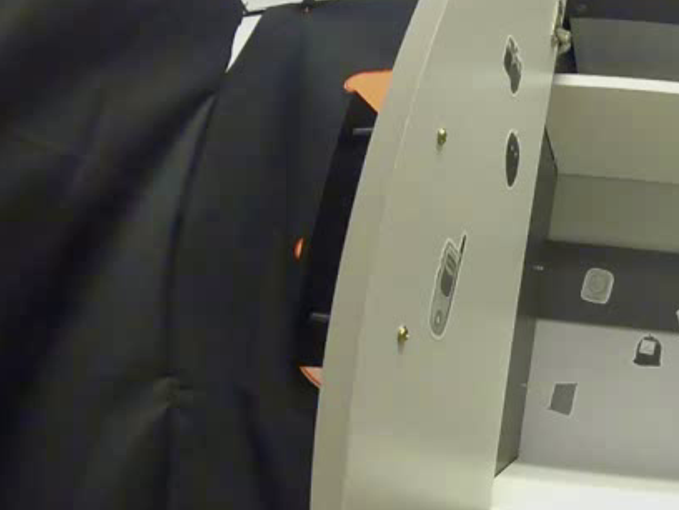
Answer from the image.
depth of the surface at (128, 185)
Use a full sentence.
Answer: The depth of the surface at (128, 185) is 96.7 cm.
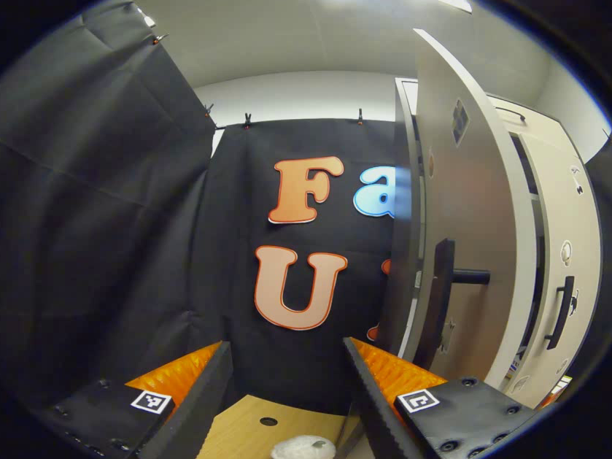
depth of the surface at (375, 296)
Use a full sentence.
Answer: The depth of the surface at (375, 296) is 75.9 cm.
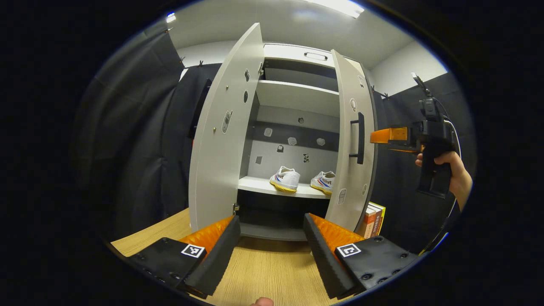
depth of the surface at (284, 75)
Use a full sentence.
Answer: The depth of the surface at (284, 75) is 63.9 cm.
